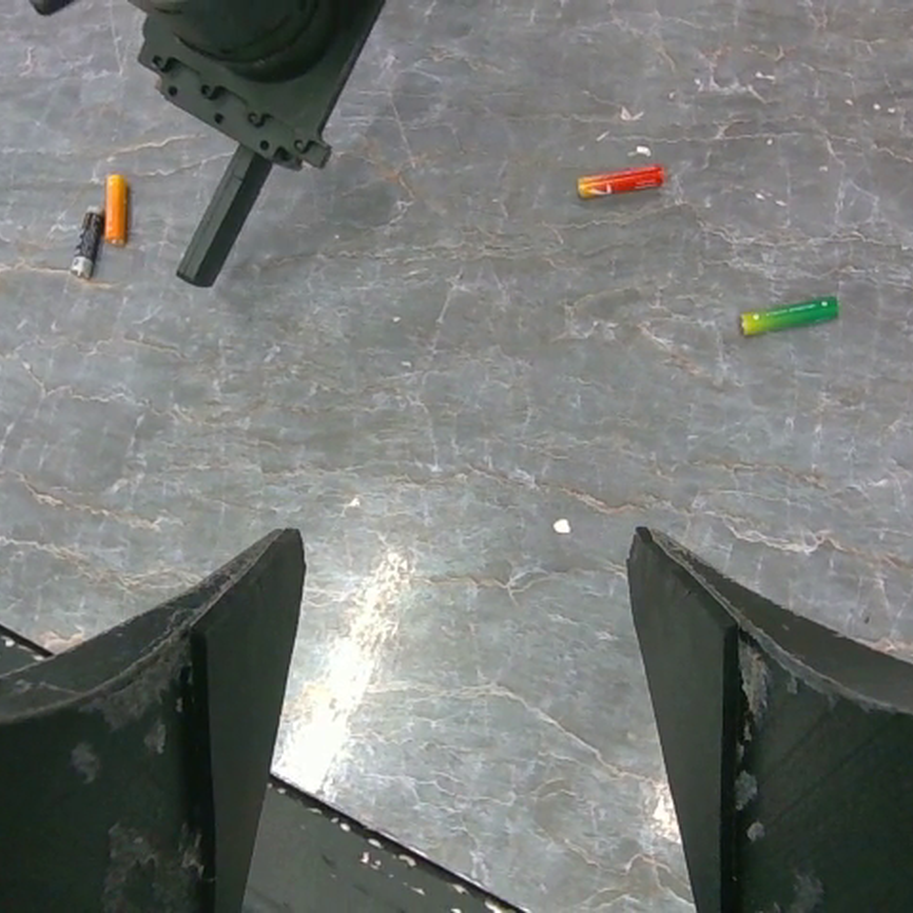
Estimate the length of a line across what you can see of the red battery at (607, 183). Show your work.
Actual size ≈ 4.3 cm
Opposite edges: (577, 189), (663, 174)
Size in the image = √((663 - 577)² + (189 - 174)²) = 87 px
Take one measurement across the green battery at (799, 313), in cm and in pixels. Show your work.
Actual size ≈ 4.4 cm
Opposite edges: (741, 326), (838, 306)
Size in the image = √((838 - 741)² + (326 - 306)²) = 99 px
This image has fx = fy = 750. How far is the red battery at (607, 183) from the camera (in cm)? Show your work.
Depth = focal length × actual size / size in the image = 750 × 4.3 / 87 = 37.1 cm
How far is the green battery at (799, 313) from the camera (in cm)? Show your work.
Depth = focal length × actual size / size in the image = 750 × 4.4 / 99 = 33.3 cm
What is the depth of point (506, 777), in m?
0.308
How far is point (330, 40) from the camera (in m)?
0.275
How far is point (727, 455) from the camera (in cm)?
33.3
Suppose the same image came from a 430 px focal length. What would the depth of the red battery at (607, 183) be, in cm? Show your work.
Depth = focal length × actual size / size in the image = 430 × 4.3 / 87 = 21.3 cm
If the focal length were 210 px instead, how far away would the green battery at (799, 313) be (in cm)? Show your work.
Depth = focal length × actual size / size in the image = 210 × 4.4 / 99 = 9.3 cm
